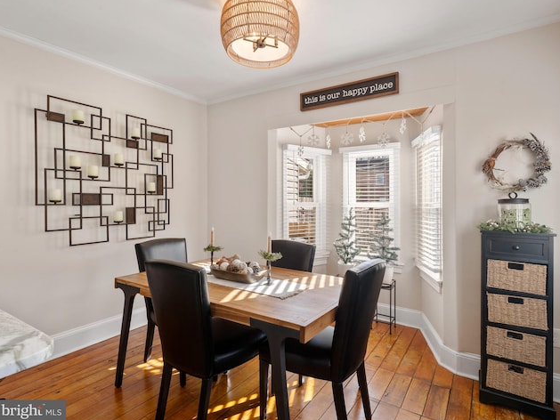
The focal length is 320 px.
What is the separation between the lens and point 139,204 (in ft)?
11.3

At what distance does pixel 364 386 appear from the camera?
2009 mm

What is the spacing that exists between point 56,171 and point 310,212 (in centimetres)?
268

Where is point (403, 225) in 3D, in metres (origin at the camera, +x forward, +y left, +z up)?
(3.68, -1.40, -0.18)

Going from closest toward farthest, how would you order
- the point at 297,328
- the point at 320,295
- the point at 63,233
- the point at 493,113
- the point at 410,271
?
the point at 297,328 → the point at 320,295 → the point at 493,113 → the point at 63,233 → the point at 410,271

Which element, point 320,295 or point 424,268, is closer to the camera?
point 320,295

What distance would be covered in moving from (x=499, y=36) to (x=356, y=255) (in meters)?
2.47

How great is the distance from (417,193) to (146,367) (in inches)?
122

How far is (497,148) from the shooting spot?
93.6 inches

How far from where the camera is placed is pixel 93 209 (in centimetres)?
305

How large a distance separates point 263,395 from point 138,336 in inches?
70.3

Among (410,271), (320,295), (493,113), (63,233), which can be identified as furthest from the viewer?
(410,271)

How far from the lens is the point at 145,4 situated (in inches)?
85.0

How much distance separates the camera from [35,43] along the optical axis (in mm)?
2638

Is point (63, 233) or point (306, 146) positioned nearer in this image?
point (63, 233)

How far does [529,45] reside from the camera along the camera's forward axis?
7.60ft

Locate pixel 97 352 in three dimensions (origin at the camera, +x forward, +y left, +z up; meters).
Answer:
(2.90, 1.62, -1.27)

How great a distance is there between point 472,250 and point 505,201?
472 millimetres

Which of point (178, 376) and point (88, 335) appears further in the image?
point (88, 335)

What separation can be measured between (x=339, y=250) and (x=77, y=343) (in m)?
2.77

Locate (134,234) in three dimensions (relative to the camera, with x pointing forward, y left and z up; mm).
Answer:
(3423, 1525, -258)

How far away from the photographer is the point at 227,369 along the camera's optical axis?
6.12 feet

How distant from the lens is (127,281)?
2330 millimetres
